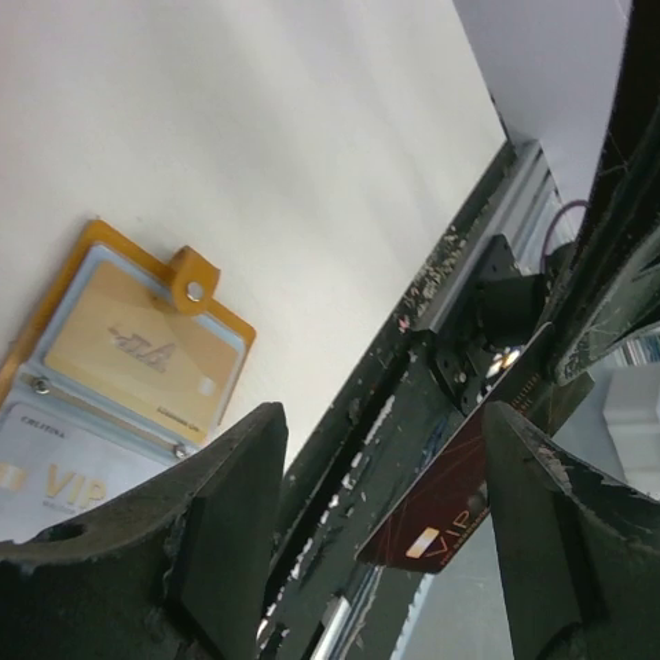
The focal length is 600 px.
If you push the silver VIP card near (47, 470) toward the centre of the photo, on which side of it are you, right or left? Left
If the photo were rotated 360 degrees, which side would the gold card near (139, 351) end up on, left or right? Left
